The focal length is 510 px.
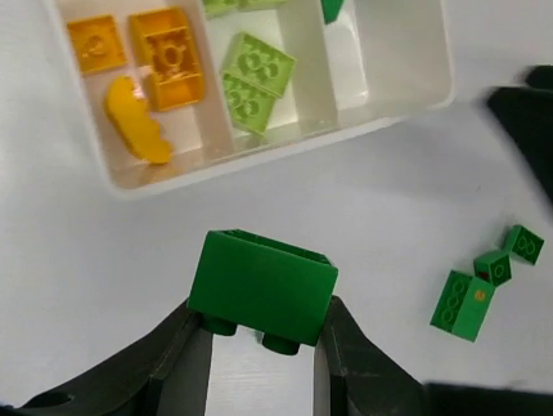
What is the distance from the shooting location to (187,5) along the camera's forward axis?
0.335 metres

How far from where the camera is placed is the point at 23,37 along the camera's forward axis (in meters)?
0.338

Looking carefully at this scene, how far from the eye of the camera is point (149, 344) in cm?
10.1

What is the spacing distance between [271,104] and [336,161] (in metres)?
0.091

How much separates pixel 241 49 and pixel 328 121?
8.5cm

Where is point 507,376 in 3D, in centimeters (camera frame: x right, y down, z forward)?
(28.2, 20.6, 60.0)

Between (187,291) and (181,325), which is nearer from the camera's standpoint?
(181,325)

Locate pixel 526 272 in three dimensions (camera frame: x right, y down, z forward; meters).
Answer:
(0.296, 0.076, 0.593)

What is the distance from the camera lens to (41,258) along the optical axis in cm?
35.4

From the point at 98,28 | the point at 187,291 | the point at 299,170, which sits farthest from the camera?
the point at 299,170

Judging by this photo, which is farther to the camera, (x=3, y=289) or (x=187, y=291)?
(x=187, y=291)

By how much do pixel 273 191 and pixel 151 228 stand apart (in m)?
0.108

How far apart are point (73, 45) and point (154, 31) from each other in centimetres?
5.3

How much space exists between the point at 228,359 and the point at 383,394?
0.103ft

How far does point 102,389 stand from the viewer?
77 mm

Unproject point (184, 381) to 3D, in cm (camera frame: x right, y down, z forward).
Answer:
(-1.5, 2.9, 8.1)

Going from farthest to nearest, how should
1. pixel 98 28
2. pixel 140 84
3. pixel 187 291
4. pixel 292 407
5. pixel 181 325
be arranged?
pixel 187 291
pixel 140 84
pixel 98 28
pixel 181 325
pixel 292 407

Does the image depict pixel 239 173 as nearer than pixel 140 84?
No

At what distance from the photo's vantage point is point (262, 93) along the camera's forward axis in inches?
15.55

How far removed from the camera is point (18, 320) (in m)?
0.350

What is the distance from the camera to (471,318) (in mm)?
514

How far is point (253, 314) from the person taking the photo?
0.122m

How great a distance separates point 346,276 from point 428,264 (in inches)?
4.04
